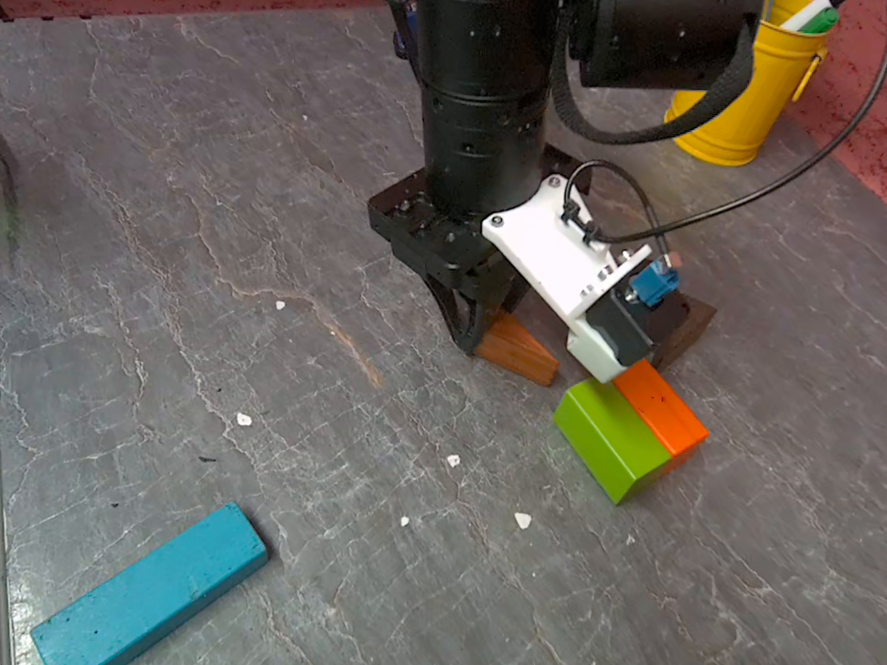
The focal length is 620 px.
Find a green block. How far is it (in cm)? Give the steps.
Pixel: (613, 439)
Edges: (573, 386), (647, 484)
Span in pixels = sqrt((647 - 573)**2 + (484 - 386)**2) = 123 px
Physical span ~ 6.3 cm
Distance from the camera = focal length * physical span / span in pixels = 620 * 6.3 / 123 = 31.8 cm
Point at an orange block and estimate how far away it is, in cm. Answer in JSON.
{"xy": [673, 423], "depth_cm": 34.6}
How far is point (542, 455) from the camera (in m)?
0.355
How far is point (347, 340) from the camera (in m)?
0.377
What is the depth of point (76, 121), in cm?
44.7
